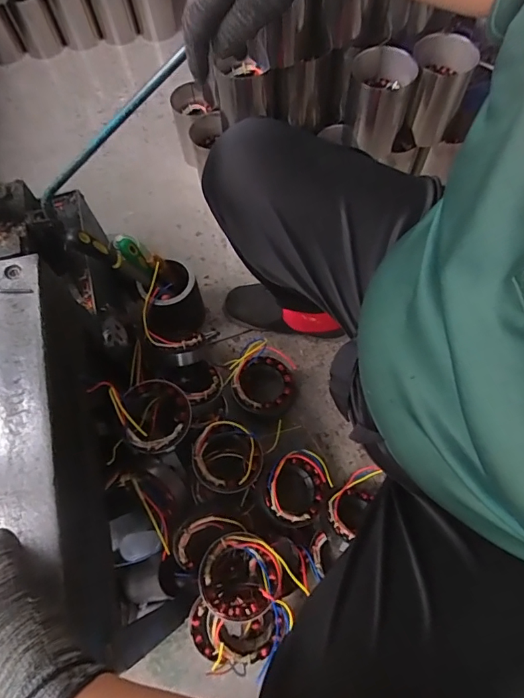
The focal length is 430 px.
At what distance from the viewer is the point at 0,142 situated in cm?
124.0

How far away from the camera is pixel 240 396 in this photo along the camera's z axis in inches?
31.71

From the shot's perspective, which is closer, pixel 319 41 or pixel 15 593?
pixel 15 593

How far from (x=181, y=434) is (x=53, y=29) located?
1.43 meters

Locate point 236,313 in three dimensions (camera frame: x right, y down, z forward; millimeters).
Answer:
(-56, -78, 944)

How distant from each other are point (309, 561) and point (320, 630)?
42.3 centimetres

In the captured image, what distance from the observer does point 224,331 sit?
963mm

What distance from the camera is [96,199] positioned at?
1114mm

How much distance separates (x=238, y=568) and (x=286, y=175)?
0.61m

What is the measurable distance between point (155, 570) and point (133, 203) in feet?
2.87

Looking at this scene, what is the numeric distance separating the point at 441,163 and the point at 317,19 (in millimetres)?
406

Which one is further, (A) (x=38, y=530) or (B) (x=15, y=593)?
(A) (x=38, y=530)

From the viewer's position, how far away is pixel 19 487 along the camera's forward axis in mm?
413

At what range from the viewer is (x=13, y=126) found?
1264 millimetres

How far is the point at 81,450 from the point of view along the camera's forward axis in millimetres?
721

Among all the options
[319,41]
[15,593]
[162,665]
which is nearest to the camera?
[15,593]

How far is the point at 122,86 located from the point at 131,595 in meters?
1.40

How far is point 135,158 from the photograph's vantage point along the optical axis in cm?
119.2

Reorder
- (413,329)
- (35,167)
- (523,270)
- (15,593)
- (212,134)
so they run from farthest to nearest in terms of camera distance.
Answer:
(35,167) → (212,134) → (413,329) → (15,593) → (523,270)

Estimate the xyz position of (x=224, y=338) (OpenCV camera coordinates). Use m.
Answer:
(-0.082, -0.023, 0.959)

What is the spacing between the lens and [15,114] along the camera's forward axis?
1.28m

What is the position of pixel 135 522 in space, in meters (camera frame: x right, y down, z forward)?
(-0.209, 0.287, 0.716)

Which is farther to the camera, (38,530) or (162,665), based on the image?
(162,665)
